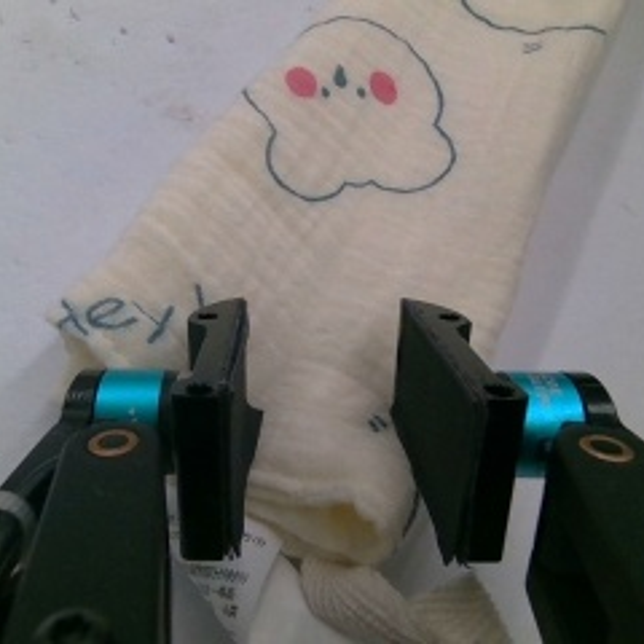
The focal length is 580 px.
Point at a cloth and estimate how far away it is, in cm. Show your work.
Position in the image: (350, 197)
Opposite edges: (241, 95), (504, 321)
Size in the image = sqrt((504 - 241)^2 + (321 - 95)^2) = 347 px
True size ≈ 8.3 cm
Depth = focal length * true size / size in the image = 580 * 8.3 / 347 = 13.9 cm
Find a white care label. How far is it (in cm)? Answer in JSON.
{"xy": [229, 580], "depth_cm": 8.5}
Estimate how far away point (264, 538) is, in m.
0.09
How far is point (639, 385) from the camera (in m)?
0.13
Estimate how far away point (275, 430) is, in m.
0.10
